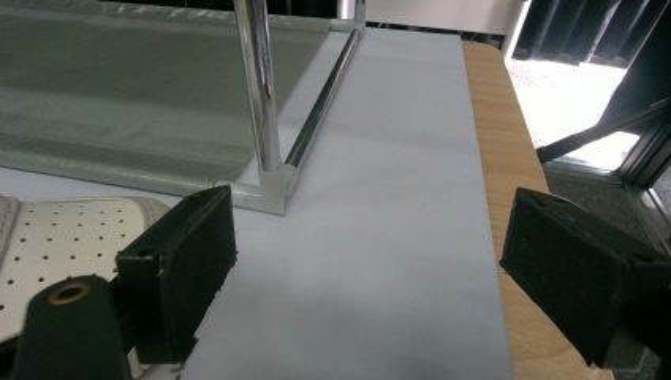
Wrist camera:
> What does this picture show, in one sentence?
It shows a gripper's view of a tabletop holding a metal-tubed rack with a fabric panel and a perforated cream item.
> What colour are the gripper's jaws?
The gripper's jaws are black.
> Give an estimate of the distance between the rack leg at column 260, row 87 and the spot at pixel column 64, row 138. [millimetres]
157
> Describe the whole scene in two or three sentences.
A table with a pale covering and a bare wood-look edge fills most of the view, and a rack with shiny metal tubes and a greyish fabric panel stands on it. A cream item dotted with small holes sits at the lower left, and two dark gripper jaws reach in from the sides. Bright light falls on the floor in the background at the upper right.
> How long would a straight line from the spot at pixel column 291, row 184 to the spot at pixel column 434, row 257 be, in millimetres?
76
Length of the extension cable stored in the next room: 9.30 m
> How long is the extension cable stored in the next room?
The extension cable is 9.30 m long.
